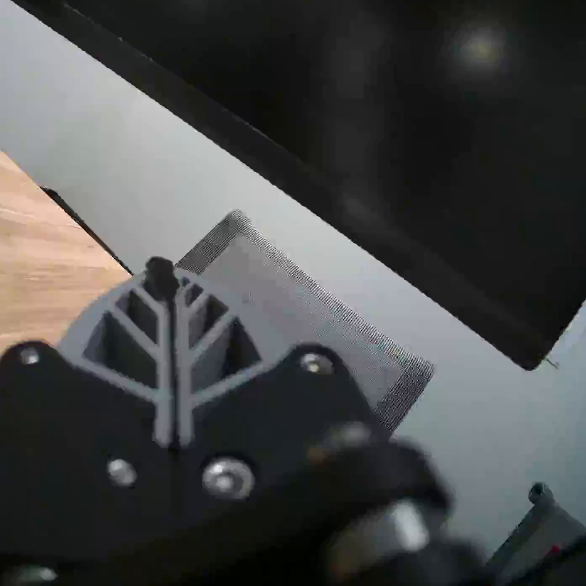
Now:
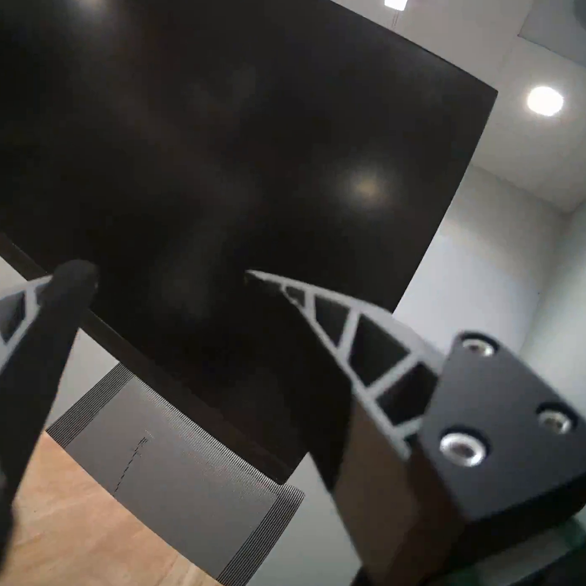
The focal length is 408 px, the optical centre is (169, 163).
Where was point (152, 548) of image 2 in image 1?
hidden
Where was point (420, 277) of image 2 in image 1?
hidden
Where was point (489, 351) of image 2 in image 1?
on the gripper
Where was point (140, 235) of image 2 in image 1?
out of view
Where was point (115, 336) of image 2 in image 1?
[243, 128]
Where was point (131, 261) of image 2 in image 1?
out of view
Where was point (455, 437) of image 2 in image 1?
on the gripper
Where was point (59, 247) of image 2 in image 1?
out of view
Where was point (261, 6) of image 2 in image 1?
out of view
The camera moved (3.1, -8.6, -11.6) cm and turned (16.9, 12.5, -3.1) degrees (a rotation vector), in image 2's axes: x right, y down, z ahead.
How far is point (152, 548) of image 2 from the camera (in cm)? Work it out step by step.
In image 1: hidden, so can't triangulate
Depth by eye ≈ 48.5 cm
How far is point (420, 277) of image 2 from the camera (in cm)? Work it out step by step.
In image 1: hidden, so can't triangulate
Depth by eye ≈ 234.8 cm
